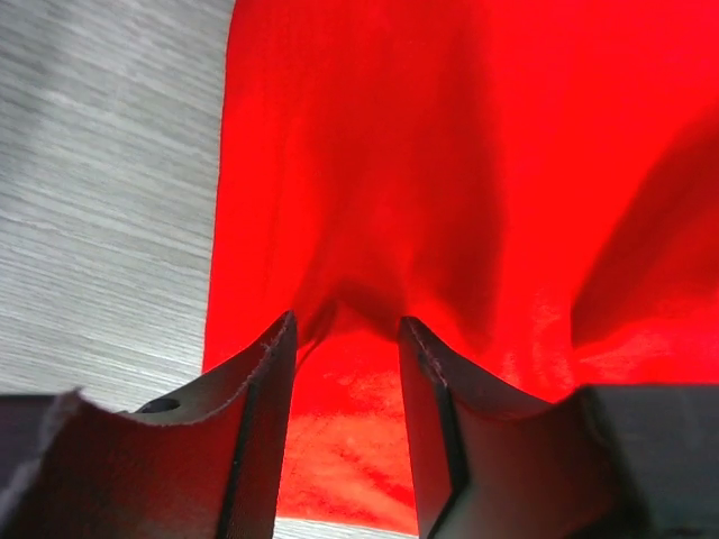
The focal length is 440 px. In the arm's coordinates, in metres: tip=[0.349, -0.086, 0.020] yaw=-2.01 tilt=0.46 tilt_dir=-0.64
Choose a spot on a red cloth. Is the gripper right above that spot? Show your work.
Red cloth: at (488, 168)
Where the gripper would land: (350, 322)
Offset right in the picture ≈ 0.042 m
Offset up in the picture ≈ 0.052 m
Picture right, in the arm's axes = (cos(yaw), sin(yaw)) = (cos(-2.01), sin(-2.01)) = (-0.425, -0.905)
Picture up, in the arm's axes = (-sin(yaw), cos(yaw)) = (0.905, -0.425)
Move = offset right · picture right + offset up · picture up = 0.042 · (-0.425, -0.905) + 0.052 · (0.905, -0.425) = (0.029, -0.060) m
Target = tip + move = (0.349, -0.086) + (0.029, -0.060) = (0.378, -0.146) m
Length of the move = √(0.029² + (-0.060)²) = 0.067 m
Lined up (within 0.02 m)? 0.067 ≥ 0.02, so no
